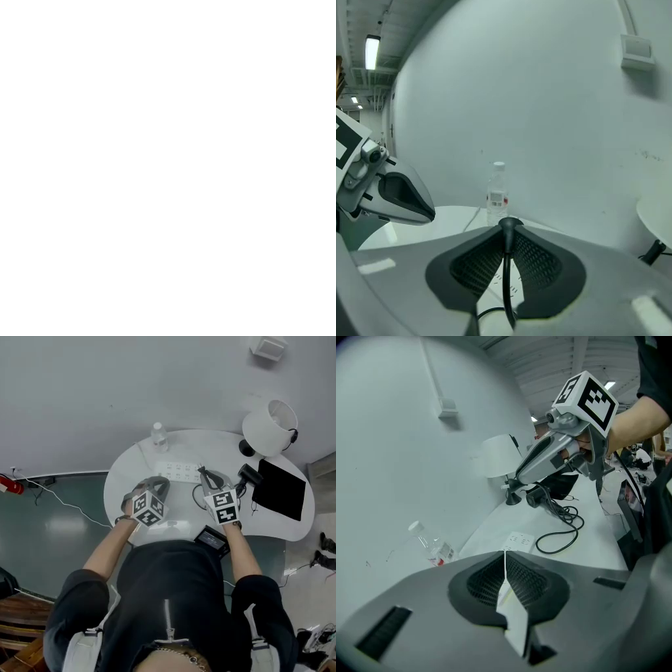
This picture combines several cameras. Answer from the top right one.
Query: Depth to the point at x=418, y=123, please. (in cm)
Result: 98.8 centimetres
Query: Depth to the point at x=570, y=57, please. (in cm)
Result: 25.5 centimetres
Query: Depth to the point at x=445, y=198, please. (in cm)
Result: 83.9 centimetres
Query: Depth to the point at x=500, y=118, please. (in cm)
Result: 44.3 centimetres
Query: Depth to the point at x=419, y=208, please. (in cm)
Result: 15.6 centimetres
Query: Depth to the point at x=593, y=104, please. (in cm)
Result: 25.8 centimetres
